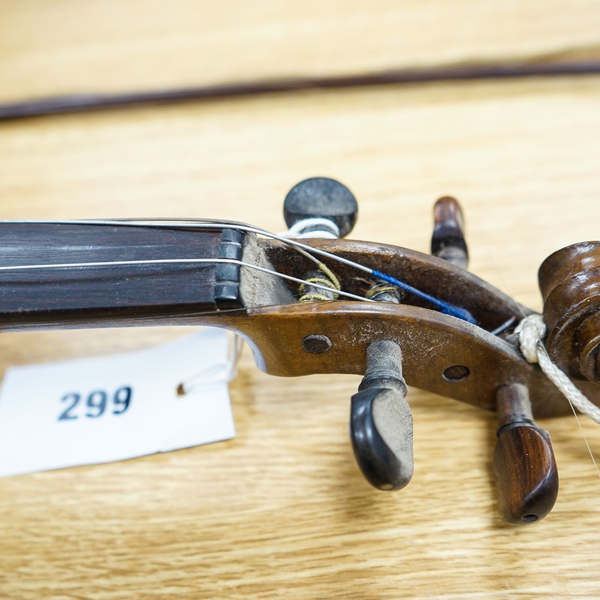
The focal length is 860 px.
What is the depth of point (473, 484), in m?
0.259
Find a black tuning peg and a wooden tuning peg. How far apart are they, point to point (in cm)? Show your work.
Black tuning peg: pixel (383, 419), depth ≈ 19.9 cm
Wooden tuning peg: pixel (449, 232), depth ≈ 26.1 cm
Difference in the image plane ≈ 5.5 cm
Depth difference = 26.1 − 19.9 = 6.2 cm
Distance = √(difference in the image plane² + depth difference²) = √(5.5² + 6.2²) = 8.3 cm
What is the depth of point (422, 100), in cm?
39.0
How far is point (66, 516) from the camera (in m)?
0.266
